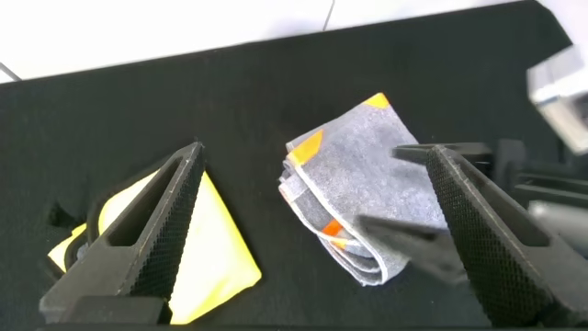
Q: Which one's further back, point <366, 121> or point <316, 77>?
A: point <316, 77>
Q: Roughly how much farther back than point <179, 195> is point <37, 43> (millimeters)?
A: 228 mm
Q: Estimate how far from the lens point <333, 192> is. Use millimeters.
A: 321 mm
Q: Which is nearer in depth, point <356, 294> or point <493, 256>?
A: point <493, 256>
Q: In three-dimensional space, how far apart are point <37, 43> and point <179, 195> (millimeters)?
A: 361 mm
